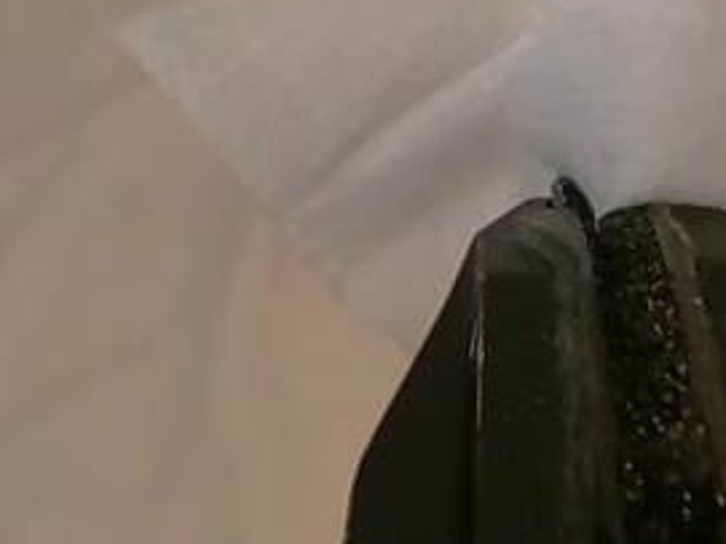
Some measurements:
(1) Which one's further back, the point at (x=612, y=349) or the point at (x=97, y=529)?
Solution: the point at (x=97, y=529)
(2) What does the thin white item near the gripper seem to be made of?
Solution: It seems to be made of soft paper or thin cloth.
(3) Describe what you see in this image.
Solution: A dark gripper with a speckled, rough-looking strip reaches in from the lower right. Next to it is a thin, white, folded sheet that looks like a tissue or cloth. The background is a plain, pale beige surface, and the picture is rather blurry.
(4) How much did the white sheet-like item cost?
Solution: Can't tell from the photo.
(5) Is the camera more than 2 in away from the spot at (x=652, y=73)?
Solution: yes
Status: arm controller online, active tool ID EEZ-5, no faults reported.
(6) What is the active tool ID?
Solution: EEZ-5
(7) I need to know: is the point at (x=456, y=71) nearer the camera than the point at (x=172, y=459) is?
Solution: yes
